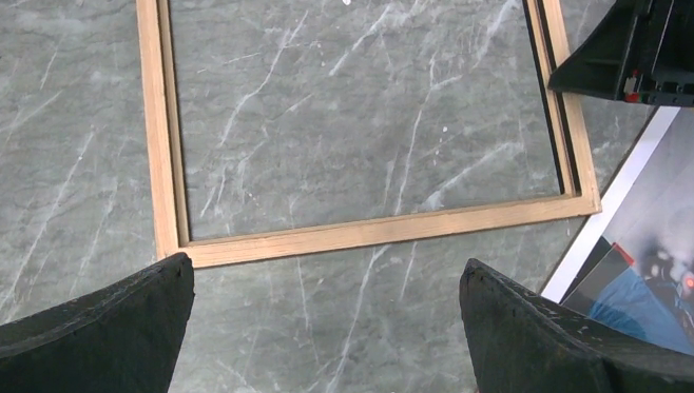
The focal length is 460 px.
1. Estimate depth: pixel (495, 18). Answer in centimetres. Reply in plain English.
Pixel (495, 18) appears at a camera distance of 39.5 cm.
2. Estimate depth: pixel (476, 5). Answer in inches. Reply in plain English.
In camera coordinates, pixel (476, 5) has a depth of 15.5 in.
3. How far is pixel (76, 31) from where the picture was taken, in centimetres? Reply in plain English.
Pixel (76, 31) is at a depth of 34.9 cm.
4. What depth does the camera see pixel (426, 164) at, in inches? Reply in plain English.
From where the picture was taken, pixel (426, 164) is about 14.4 in away.
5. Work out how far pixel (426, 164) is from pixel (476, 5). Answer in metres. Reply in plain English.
Measured in 3D, the distance from pixel (426, 164) to pixel (476, 5) is 0.150 m.
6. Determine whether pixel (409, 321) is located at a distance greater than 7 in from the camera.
yes
